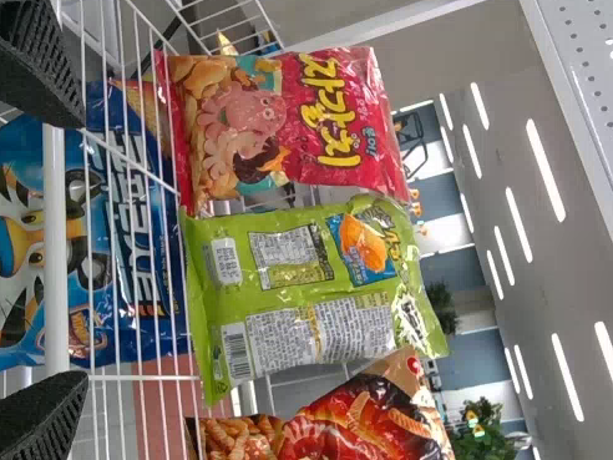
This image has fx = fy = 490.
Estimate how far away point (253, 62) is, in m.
0.466
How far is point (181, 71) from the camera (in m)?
0.466
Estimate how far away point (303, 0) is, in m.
1.886
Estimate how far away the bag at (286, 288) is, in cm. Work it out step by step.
Actual span ≈ 21.5 cm
Edges: (189, 309), (417, 262)
Span in the image = √((417 - 189)² + (309 - 262)²) = 233 px
Distance = focal length × actual span / span in the image = 490 × 21.5 / 233 = 45.2 cm
